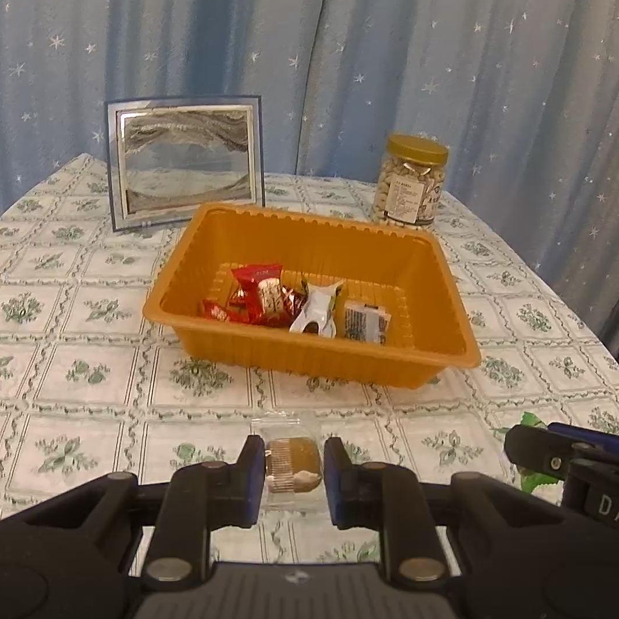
What's the physical length of the orange tray, in millimeters? Roughly is fine. Format: JSON -> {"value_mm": 273}
